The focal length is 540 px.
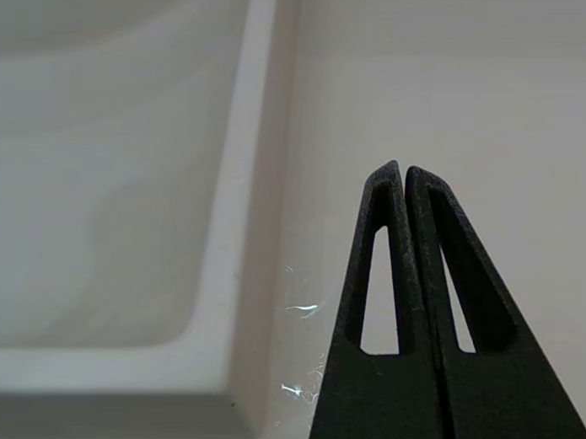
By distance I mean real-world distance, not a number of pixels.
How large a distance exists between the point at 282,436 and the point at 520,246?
0.15m

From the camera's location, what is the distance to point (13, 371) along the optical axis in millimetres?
205

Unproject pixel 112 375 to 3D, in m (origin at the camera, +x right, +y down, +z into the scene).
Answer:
(-0.062, 0.054, 0.200)

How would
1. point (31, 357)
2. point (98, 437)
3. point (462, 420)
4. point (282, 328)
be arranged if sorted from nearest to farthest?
point (462, 420)
point (31, 357)
point (98, 437)
point (282, 328)

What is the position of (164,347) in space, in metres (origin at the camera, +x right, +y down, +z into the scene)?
(-0.045, 0.046, 0.204)

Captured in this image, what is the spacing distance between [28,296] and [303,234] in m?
0.17

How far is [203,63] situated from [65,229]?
0.14 meters

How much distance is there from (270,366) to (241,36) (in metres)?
0.18

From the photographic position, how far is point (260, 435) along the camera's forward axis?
0.24 m

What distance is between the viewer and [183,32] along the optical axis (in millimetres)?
407

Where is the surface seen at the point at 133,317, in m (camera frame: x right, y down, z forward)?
(-0.085, 0.053, 0.310)

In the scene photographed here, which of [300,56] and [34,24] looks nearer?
[300,56]

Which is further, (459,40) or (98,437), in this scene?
(459,40)

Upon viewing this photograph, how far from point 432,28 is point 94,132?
0.812ft

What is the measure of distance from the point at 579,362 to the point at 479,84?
0.595ft

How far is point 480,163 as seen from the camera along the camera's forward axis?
302mm

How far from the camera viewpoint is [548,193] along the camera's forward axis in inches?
11.30

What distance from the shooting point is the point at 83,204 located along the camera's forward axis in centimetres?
36.3

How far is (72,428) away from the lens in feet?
0.76

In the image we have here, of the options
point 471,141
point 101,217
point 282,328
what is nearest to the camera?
point 282,328

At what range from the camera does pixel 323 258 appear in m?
0.28

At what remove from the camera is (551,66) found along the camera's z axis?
335 millimetres

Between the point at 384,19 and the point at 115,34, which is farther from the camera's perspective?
the point at 115,34
